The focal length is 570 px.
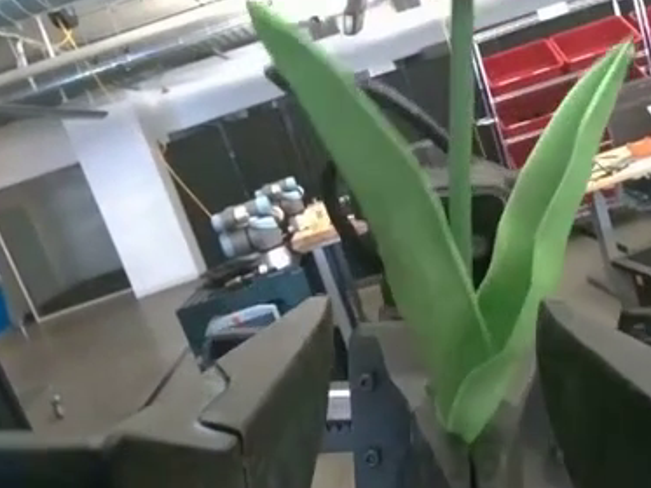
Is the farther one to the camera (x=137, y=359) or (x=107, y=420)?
(x=137, y=359)

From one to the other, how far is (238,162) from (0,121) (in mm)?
2153

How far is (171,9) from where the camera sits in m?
4.353

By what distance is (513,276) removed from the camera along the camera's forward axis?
0.365ft

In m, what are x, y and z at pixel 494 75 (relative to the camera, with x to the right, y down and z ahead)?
(1.231, -1.220, 3.942)

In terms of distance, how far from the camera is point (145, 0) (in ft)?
14.330

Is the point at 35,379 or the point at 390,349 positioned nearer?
the point at 390,349

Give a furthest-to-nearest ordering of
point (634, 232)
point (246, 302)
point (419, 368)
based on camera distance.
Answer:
point (634, 232) > point (246, 302) > point (419, 368)

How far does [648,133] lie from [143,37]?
3.653 m

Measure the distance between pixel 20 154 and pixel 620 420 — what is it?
5734 millimetres

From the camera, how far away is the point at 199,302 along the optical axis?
257.0cm

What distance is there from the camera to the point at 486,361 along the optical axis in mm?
114

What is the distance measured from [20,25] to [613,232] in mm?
4315

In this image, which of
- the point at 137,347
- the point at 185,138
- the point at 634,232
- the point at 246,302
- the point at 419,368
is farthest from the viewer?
the point at 137,347

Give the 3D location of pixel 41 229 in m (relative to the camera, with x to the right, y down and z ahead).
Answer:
(-2.447, -0.135, 5.167)

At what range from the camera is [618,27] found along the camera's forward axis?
12.459 feet

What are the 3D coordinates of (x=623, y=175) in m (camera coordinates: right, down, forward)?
(1.451, -0.333, 2.590)

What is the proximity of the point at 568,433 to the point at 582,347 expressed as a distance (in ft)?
0.054

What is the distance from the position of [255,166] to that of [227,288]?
2.115 m

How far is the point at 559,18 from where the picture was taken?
3876mm

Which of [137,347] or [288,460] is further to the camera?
[137,347]

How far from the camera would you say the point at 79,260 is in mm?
5181

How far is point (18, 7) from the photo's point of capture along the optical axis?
3.668m
